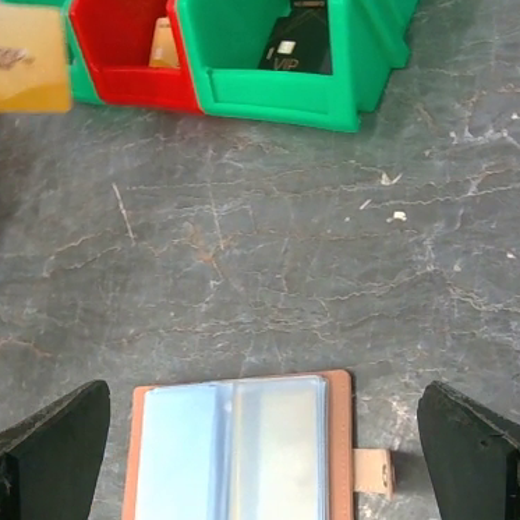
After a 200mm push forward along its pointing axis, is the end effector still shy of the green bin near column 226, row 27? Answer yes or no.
yes
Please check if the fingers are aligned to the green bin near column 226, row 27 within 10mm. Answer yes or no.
no
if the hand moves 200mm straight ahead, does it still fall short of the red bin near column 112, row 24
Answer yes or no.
yes
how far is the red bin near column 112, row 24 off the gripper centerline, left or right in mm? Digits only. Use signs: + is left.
113
